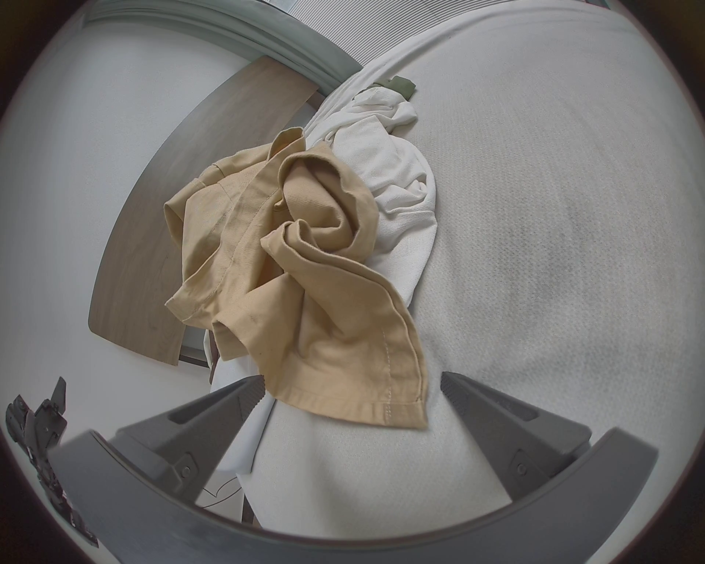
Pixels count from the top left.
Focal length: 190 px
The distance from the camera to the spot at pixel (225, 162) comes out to 0.164 m.
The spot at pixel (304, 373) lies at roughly 0.110 m from the camera.
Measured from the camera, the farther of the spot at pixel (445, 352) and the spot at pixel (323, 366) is the spot at pixel (323, 366).
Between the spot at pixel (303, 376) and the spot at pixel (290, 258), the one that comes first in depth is the spot at pixel (290, 258).
